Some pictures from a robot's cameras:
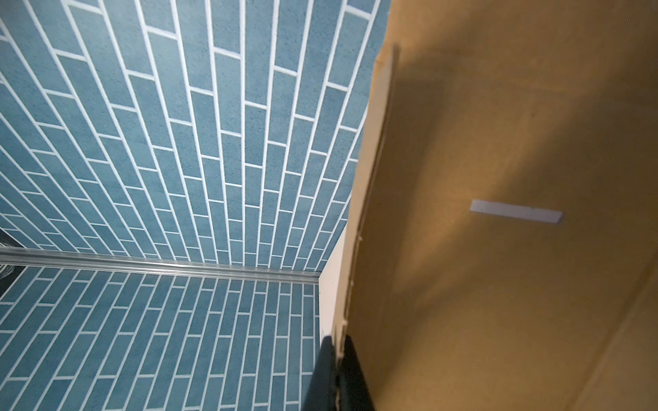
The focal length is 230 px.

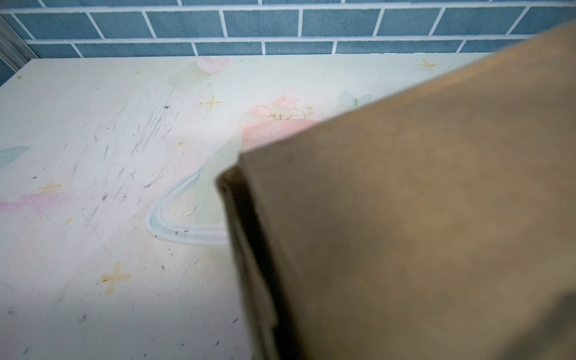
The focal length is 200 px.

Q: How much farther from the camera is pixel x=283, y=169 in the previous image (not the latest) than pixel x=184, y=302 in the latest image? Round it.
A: 34 cm
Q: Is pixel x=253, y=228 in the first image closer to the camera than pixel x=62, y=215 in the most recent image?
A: No
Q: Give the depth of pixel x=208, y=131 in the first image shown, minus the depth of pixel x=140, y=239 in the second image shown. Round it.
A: 23 cm
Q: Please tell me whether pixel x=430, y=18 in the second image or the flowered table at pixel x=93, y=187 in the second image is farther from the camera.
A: Pixel x=430, y=18 in the second image
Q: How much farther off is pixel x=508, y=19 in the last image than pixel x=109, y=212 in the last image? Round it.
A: 12 cm
